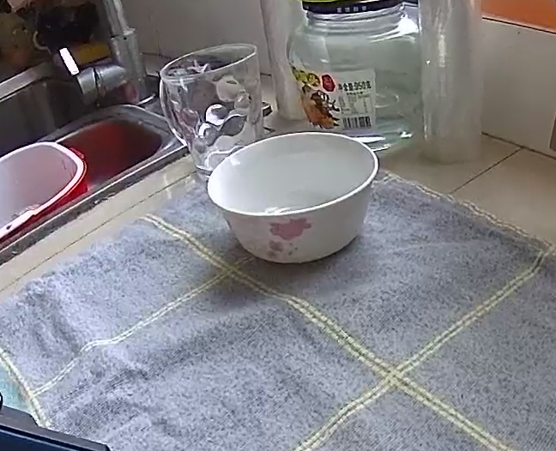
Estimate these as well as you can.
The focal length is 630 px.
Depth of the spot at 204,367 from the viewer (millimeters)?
Approx. 347 millimeters
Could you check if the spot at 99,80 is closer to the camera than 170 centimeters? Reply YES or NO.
YES
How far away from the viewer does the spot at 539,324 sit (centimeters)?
Approx. 33.1 centimeters
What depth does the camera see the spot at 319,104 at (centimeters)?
Approx. 52.1 centimeters
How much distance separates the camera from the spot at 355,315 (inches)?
Approx. 14.0 inches
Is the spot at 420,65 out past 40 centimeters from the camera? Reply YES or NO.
YES
